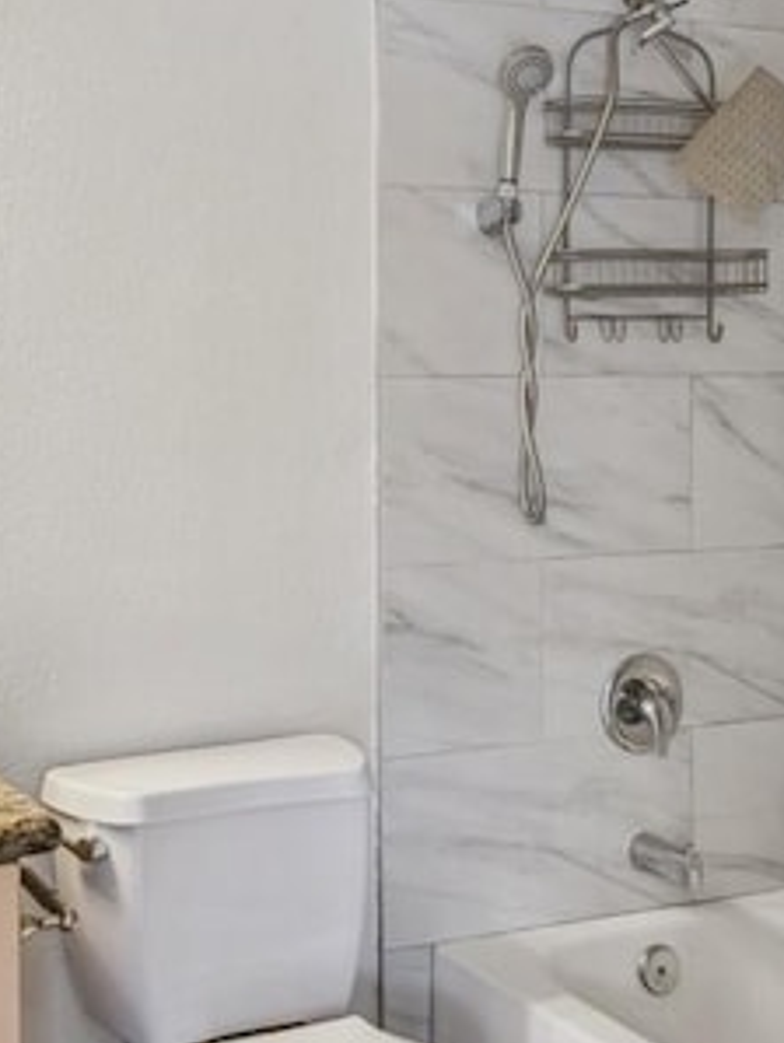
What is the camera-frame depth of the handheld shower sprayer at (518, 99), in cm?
263.1
